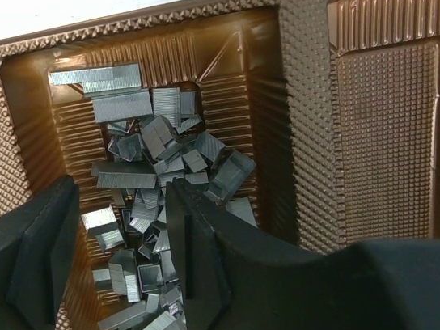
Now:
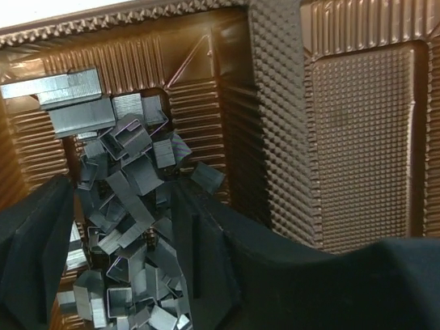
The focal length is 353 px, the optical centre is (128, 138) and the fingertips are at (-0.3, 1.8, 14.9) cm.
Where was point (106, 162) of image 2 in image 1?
[139, 152]
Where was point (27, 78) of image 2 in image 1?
[72, 68]
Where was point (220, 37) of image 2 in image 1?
[250, 34]
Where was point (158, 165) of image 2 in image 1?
[191, 153]
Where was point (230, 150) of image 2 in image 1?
[257, 140]
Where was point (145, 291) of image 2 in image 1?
[174, 272]
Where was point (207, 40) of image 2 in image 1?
[237, 36]
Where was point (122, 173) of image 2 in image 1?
[153, 163]
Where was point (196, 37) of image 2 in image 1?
[228, 34]
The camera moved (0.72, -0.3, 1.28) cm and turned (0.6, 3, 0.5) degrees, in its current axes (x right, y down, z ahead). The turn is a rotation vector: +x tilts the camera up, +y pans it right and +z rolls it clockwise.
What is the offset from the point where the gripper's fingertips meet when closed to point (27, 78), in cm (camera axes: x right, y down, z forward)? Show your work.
Same point in image 1: (72, 68)
Lens distortion: small
Without the rotation = (72, 68) rotated by (-0.6, -3, -0.5) degrees = (52, 72)
Disparity in x = 52 - 27 = 25 px
Pixels from centre = 52 - 128 = -76 px
Depth = (focal length * move right - pixels from centre * move ahead) / disparity = (353 * 0.72 - (-76) * 1.28) / 25 = (254.16 - (-97.28)) / 25 = 351.44 / 25 = 14.1 cm
Right of the camera = (x - centre x) * depth / focal length = (27 - 128) * 14.1 / 353 = -4.0 cm
Down from the camera = (y - centre y) * depth / focal length = (78 - 138) * 14.1 / 353 = -2.4 cm
Offset = (right, down, depth) - fingertips = (-4.0, -2.4, 14.1) - (-0.3, 1.8, 14.9) = (-3.7, -4.2, -0.8) cm
If I closed now, would that point be between the fingertips? no
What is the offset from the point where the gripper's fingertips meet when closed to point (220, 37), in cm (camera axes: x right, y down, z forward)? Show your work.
Same point in image 1: (250, 34)
Lens distortion: small
Without the rotation = (250, 34) rotated by (-0.6, -3, -0.5) degrees = (228, 39)
Disparity in x = 228 - 220 = 8 px, too small to triangulate
Depth ~ 13.3 cm
Right of the camera = (x - centre x) * depth / focal length = (220 - 128) * 13.3 / 353 = 3.5 cm
Down from the camera = (y - centre y) * depth / focal length = (37 - 138) * 13.3 / 353 = -3.8 cm
Offset = (right, down, depth) - fingertips = (3.5, -3.8, 13.3) - (-0.3, 1.8, 14.9) = (3.8, -5.6, -1.6) cm
If I closed now, would that point be between the fingertips? no
